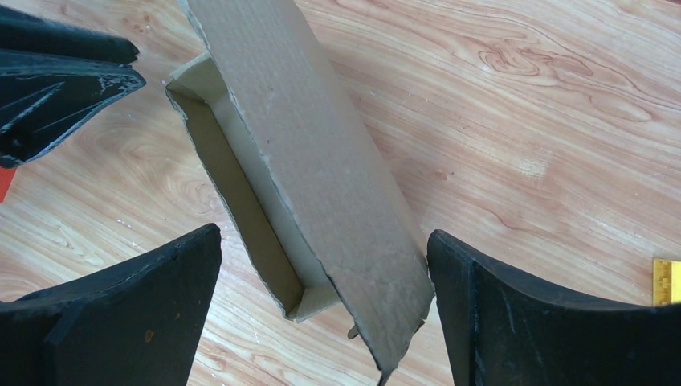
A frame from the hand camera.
In terms of distance to the camera, which is greater: point column 577, row 297 or point column 322, row 241? Answer: point column 322, row 241
Tell me: point column 507, row 330 or point column 45, row 179, which is nearer the camera? Answer: point column 507, row 330
What is the distance between the camera and point column 319, row 27, in millimetres? Answer: 274 millimeters
What depth would a depth sensor at the camera report for point column 200, row 174, in millimetres? Answer: 276 millimeters
So how far away from us is point column 259, row 329 in this picture, in millimetres? Answer: 264 millimeters
Estimate how far point column 507, row 330 lies from point column 319, row 27 in the physical scene. Report lengths in millimetres. Answer: 261 millimeters
